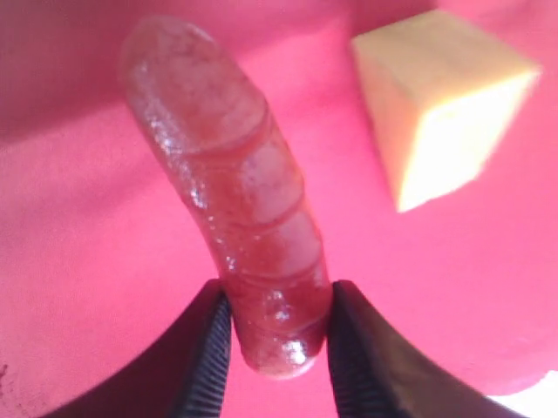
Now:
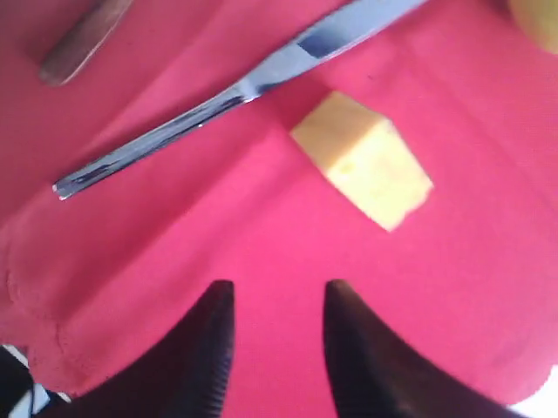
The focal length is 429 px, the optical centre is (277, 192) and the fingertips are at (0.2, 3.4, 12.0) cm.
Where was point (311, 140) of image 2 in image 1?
[396, 60]
